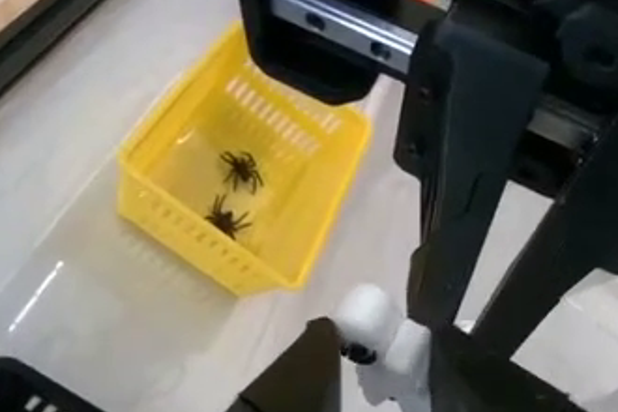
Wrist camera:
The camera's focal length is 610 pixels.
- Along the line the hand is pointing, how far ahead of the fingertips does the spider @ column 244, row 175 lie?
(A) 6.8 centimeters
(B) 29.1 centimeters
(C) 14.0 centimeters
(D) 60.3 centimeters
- B
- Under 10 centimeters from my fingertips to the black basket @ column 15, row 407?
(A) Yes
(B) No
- B
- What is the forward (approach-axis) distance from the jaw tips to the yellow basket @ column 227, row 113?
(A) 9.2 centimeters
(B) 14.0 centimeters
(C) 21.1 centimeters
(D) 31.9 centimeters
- D
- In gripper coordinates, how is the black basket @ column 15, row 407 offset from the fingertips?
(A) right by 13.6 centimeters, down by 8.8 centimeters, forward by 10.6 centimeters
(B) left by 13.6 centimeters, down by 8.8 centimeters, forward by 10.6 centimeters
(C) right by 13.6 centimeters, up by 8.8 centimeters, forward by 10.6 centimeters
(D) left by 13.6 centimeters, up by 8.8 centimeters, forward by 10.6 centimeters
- B
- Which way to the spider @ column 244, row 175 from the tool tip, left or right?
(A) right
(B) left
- B
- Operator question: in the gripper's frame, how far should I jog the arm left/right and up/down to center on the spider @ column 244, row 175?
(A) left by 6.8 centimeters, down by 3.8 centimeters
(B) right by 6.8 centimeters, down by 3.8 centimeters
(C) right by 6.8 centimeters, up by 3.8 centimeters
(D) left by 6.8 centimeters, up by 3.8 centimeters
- A
